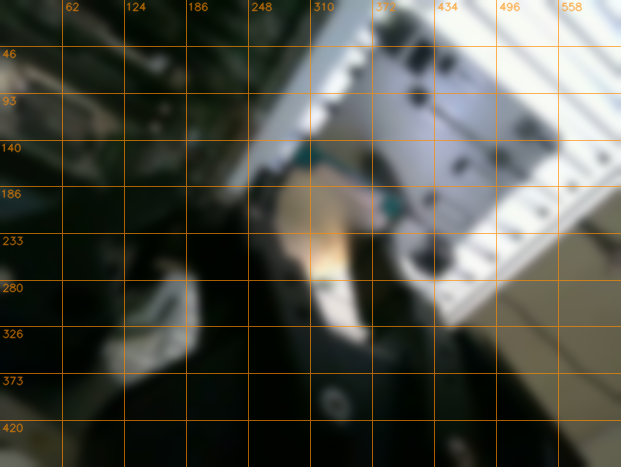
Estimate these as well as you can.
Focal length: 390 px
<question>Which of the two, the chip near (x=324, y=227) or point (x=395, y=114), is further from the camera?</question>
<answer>Farther: point (x=395, y=114)</answer>
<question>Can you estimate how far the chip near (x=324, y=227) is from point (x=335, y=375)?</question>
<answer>Close to 0.082 metres.</answer>
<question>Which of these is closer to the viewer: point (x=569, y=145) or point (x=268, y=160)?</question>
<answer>point (x=268, y=160)</answer>
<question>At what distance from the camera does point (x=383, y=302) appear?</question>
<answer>Roughly 0.130 metres.</answer>
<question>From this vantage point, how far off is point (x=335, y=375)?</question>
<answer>About 0.067 metres.</answer>
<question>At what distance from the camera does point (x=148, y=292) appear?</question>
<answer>It's roughly 0.345 metres from the lens.</answer>
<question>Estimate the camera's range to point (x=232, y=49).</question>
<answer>About 0.327 metres from the camera.</answer>
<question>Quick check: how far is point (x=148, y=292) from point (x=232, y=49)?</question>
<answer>roughly 0.226 metres</answer>
